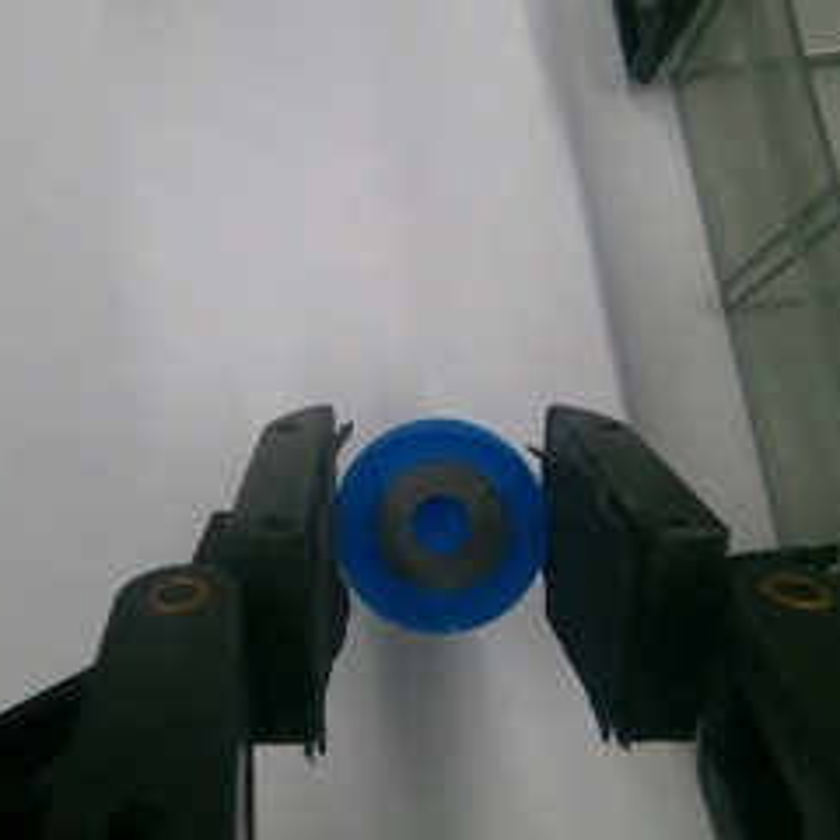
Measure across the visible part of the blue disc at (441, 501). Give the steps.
True span ≈ 2.4 cm
Endpoints: (441, 421), (441, 631)
Span in the image = 631 − 421 = 210 px
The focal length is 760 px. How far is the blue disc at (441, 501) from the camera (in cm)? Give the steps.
Distance from the camera = focal length × true span ÷ span in the image = 760 × 2.4 ÷ 210 = 8.7 cm
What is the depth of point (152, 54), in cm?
15.4
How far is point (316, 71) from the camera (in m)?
0.153
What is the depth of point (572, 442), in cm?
8.7
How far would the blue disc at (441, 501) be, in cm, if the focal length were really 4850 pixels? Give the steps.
Distance from the camera = focal length × true span ÷ span in the image = 4850 × 2.4 ÷ 210 = 55.4 cm
